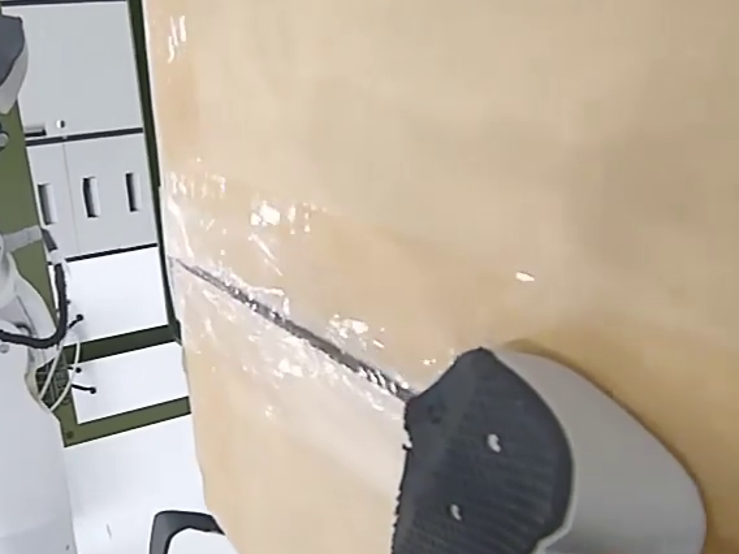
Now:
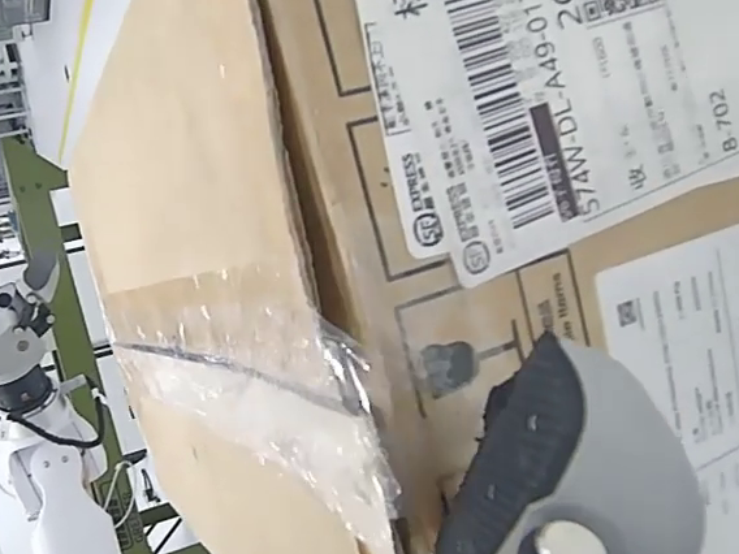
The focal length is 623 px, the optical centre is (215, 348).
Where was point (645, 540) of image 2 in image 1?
moved
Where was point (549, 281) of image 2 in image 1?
out of view
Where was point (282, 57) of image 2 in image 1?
out of view
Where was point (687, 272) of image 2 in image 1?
out of view
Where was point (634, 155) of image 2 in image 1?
out of view
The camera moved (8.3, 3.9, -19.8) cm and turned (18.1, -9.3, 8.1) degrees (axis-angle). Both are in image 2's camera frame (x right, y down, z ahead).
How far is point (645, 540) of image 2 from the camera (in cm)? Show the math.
Same point in image 1: it moved, so can't triangulate
Depth by eye ≈ 7.5 cm
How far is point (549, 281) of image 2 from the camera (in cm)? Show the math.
Same point in image 1: out of view, so can't triangulate
Depth by eye ≈ 13.2 cm
